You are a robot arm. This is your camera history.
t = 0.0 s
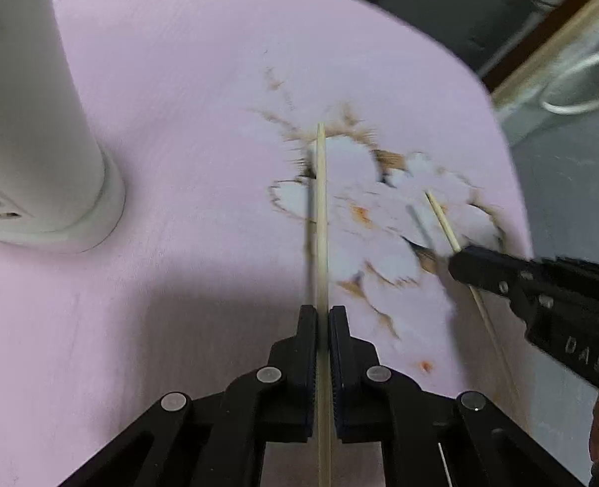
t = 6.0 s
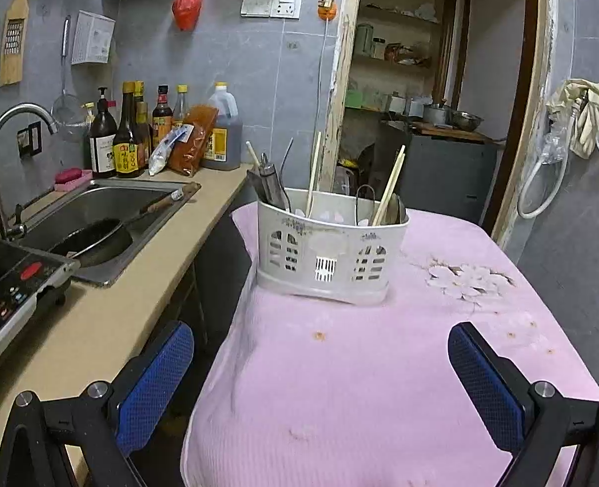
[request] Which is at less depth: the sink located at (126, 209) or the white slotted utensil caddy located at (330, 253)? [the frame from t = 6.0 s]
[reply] the white slotted utensil caddy
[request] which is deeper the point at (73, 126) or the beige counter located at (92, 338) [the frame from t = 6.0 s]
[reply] the point at (73, 126)
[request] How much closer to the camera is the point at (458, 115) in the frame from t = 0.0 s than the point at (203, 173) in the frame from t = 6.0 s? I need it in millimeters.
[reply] 557 millimetres
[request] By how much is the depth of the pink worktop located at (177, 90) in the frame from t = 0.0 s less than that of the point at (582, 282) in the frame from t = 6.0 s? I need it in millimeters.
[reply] 483 millimetres
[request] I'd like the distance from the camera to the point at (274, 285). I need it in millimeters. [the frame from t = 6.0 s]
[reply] 409 millimetres
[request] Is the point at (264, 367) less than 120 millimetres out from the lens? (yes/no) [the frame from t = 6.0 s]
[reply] no
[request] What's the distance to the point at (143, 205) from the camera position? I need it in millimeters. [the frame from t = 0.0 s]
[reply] 134 millimetres
